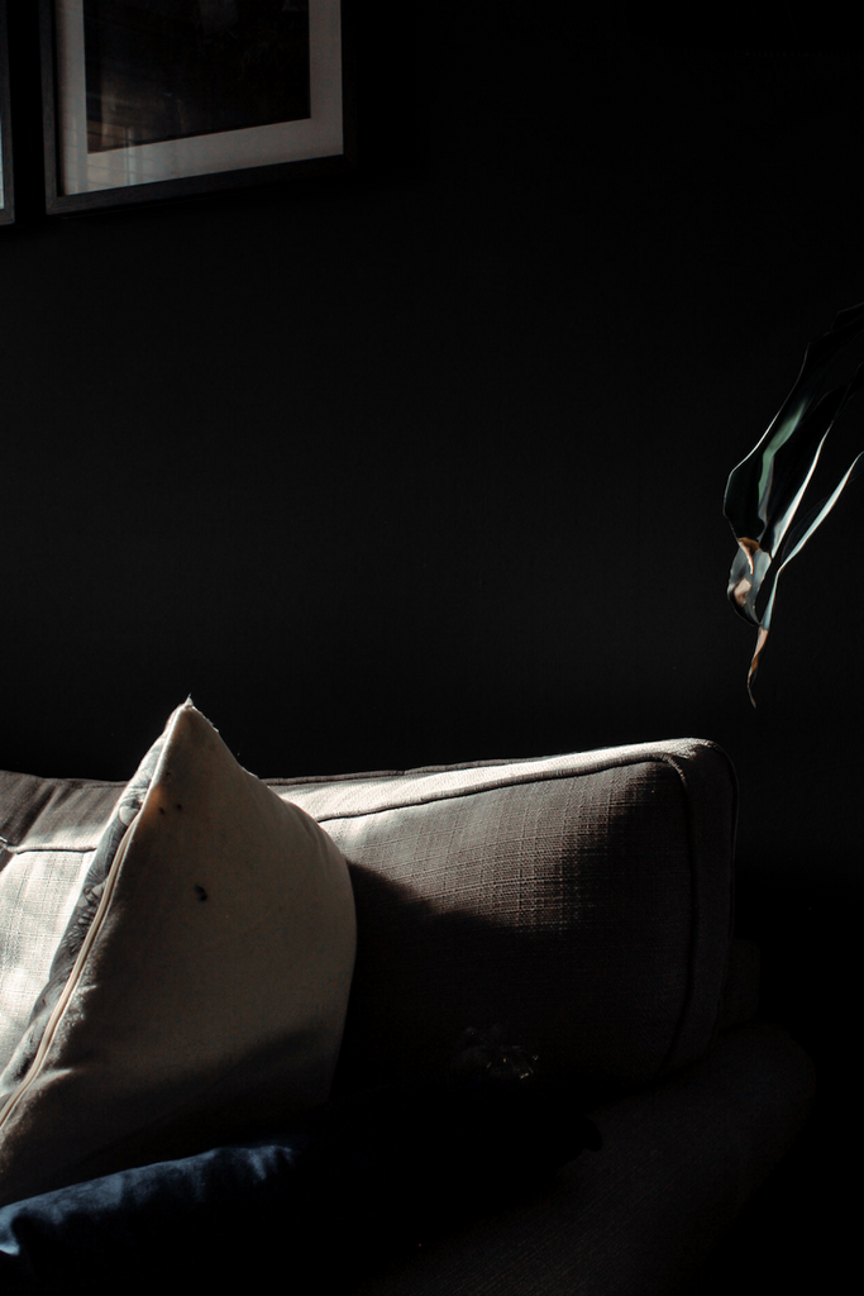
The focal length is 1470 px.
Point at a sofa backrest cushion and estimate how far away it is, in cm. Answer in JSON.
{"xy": [536, 910], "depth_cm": 164.0}
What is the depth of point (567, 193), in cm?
218.7
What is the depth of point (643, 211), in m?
2.144
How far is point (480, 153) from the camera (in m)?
2.236
